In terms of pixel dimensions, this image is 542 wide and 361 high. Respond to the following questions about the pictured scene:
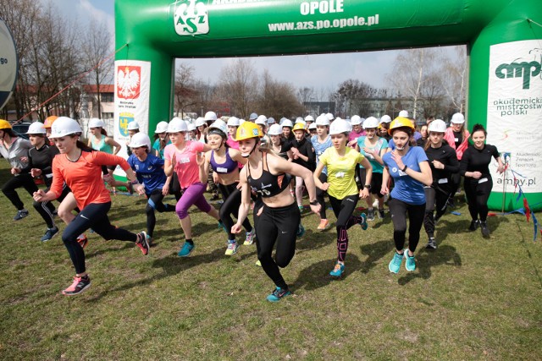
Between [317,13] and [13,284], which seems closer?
[13,284]

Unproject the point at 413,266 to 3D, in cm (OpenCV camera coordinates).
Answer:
(199, 120, 480)

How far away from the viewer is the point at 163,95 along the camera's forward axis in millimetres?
9945

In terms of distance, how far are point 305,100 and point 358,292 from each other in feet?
137

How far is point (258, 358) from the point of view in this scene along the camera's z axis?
3117mm

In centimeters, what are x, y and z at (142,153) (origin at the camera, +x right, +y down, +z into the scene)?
(-214, -45, 576)

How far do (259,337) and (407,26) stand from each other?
24.5 feet

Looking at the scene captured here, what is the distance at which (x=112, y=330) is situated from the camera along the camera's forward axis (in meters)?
3.53

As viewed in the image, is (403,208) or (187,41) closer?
(403,208)

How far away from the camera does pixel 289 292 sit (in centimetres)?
425

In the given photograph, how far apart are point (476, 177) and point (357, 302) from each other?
3381 millimetres

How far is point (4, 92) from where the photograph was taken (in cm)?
673

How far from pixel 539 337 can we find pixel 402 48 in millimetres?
7040

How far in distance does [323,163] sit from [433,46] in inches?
212

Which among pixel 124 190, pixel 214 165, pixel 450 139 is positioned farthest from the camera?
pixel 124 190

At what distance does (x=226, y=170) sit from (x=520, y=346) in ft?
14.1

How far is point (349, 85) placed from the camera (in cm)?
4369

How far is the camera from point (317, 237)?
6.41 m

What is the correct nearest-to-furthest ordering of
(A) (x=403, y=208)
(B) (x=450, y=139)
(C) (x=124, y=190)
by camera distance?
(A) (x=403, y=208)
(B) (x=450, y=139)
(C) (x=124, y=190)

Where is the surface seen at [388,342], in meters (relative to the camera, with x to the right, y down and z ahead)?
(1.13, 1.56, 3.32)

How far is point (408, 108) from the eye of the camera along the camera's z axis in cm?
4100

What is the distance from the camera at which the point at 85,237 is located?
6.04 m

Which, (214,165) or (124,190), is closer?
(214,165)
